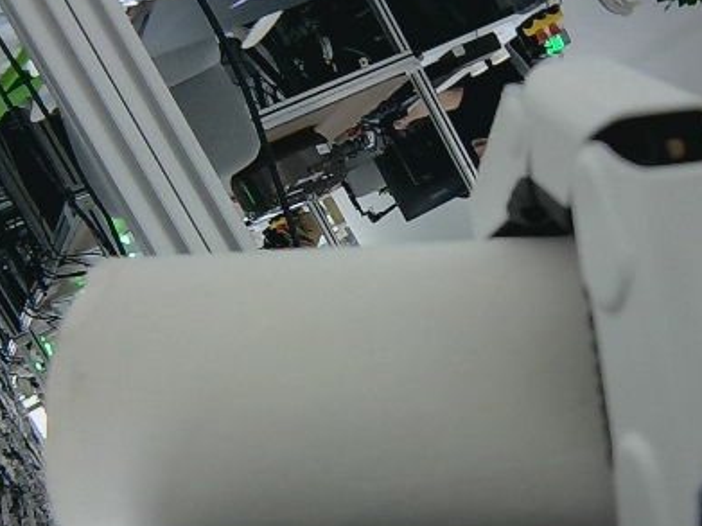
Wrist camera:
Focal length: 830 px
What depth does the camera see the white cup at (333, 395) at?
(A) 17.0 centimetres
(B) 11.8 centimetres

B

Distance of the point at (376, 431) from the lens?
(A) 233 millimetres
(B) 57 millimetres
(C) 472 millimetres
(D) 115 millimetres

D

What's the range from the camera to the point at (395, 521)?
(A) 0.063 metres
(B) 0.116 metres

B

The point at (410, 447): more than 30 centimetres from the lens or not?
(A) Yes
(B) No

B

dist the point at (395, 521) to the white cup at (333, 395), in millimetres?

20 millimetres

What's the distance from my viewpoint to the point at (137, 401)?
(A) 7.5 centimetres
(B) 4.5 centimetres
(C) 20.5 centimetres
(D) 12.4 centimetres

D

